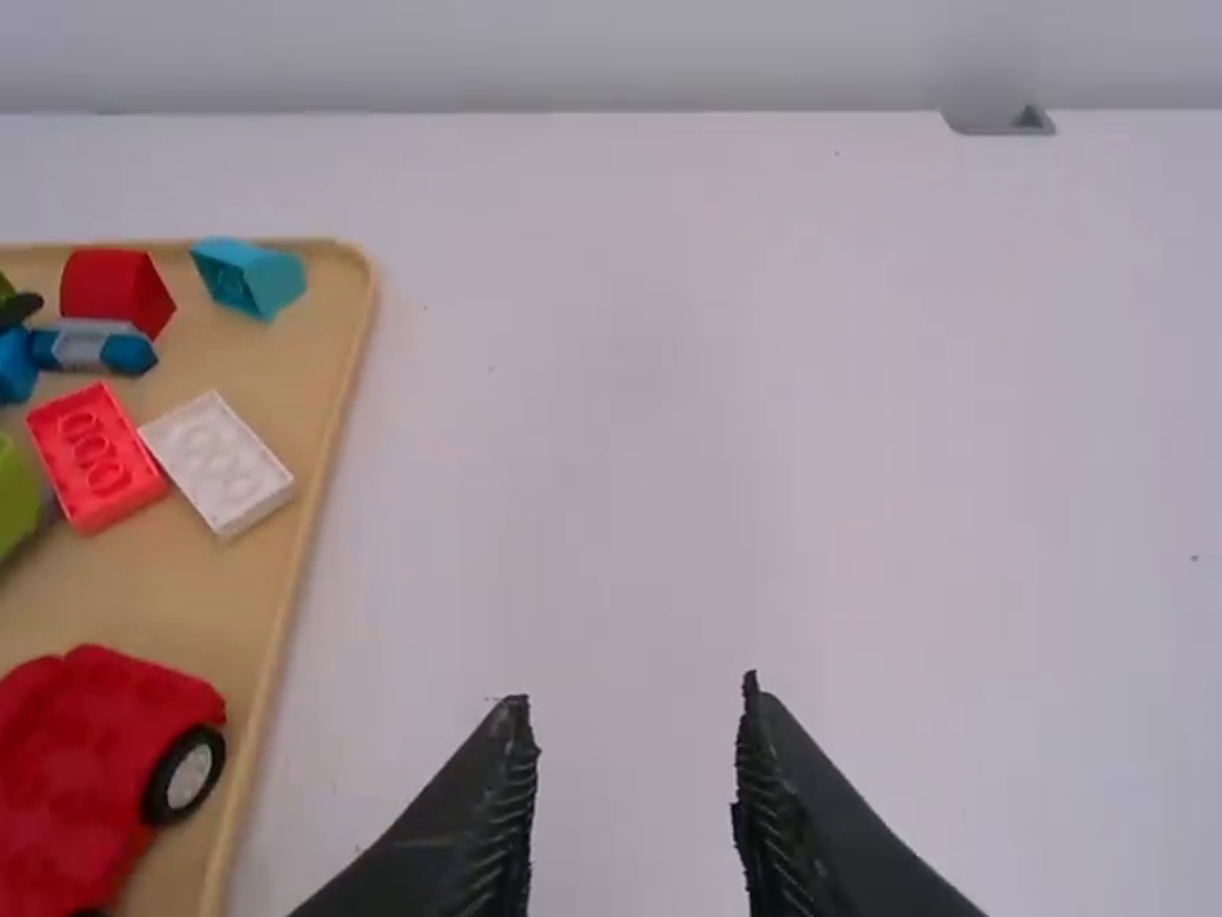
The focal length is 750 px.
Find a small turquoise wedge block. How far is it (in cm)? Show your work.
Pixel: (251, 277)
Opposite edges: (237, 311), (253, 242)
Span in pixels = sqrt((253 - 237)^2 + (311 - 242)^2) = 71 px
True span: about 3.3 cm
Distance from the camera = focal length * true span / span in pixels = 750 * 3.3 / 71 = 34.9 cm
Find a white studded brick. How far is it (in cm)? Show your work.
Pixel: (220, 465)
Opposite edges: (181, 490), (254, 432)
Span in pixels = sqrt((254 - 181)^2 + (490 - 432)^2) = 93 px
True span: about 3.3 cm
Distance from the camera = focal length * true span / span in pixels = 750 * 3.3 / 93 = 26.6 cm
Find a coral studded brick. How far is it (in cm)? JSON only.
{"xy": [96, 457], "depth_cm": 27.8}
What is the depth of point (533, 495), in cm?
28.8
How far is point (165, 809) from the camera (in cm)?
20.0
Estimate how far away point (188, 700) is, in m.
0.212
